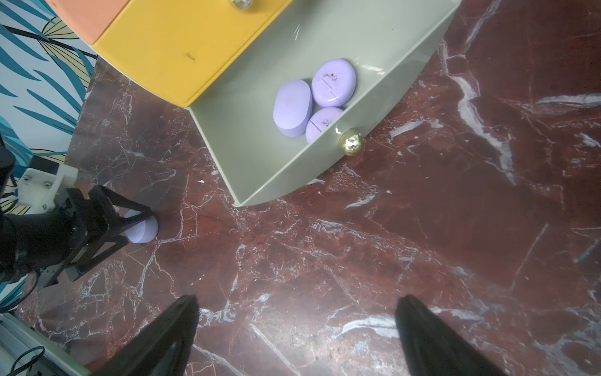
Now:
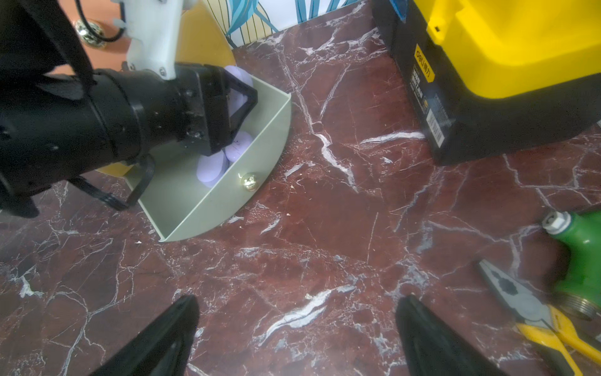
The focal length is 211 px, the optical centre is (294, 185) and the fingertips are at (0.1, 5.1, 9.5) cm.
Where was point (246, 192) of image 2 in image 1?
[341, 154]
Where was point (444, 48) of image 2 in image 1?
out of view
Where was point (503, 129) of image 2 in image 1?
out of view
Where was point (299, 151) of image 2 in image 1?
[419, 100]
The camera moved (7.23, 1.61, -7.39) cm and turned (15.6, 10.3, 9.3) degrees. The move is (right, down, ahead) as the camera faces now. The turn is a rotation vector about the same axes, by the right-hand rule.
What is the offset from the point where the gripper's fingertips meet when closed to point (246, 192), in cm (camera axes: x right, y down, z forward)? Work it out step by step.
Match in image 1: (341, 154)
Lens distortion: small
Without the rotation = (341, 154) rotated by (-15.6, -10.3, -9.3) degrees = (301, 208)
Disparity in x = 301 - 246 = 55 px
Pixels from centre = 301 - 294 = 7 px
Depth = (focal length * move right - pixels from centre * move ahead) / disparity = (211 * 7.23 - 7 * (-7.39)) / 55 = (1525.53 - (-51.73)) / 55 = 1577.26 / 55 = 28.7 cm
Right of the camera = (x - centre x) * depth / focal length = (246 - 294) * 28.7 / 211 = -6.5 cm
Down from the camera = (y - centre y) * depth / focal length = (192 - 185) * 28.7 / 211 = 1.0 cm
From the fingertips = (right, down, depth) - fingertips = (-6.5, 1.0, 28.7) - (0.1, 5.1, 9.5) = (-6.6, -4.1, 19.2) cm
Is that point where the fingertips would close? no
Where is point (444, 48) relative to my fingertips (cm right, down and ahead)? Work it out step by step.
Match in image 1: out of view, so can't triangulate
Depth ≈ 17.4 cm
Right of the camera ≈ 12.3 cm
Down from the camera ≈ -10.5 cm
From the fingertips = (right, down, depth) - fingertips = (12.3, -10.5, 17.4) - (0.1, 5.1, 9.5) = (12.2, -15.6, 7.9) cm
Is that point where the fingertips would close? no
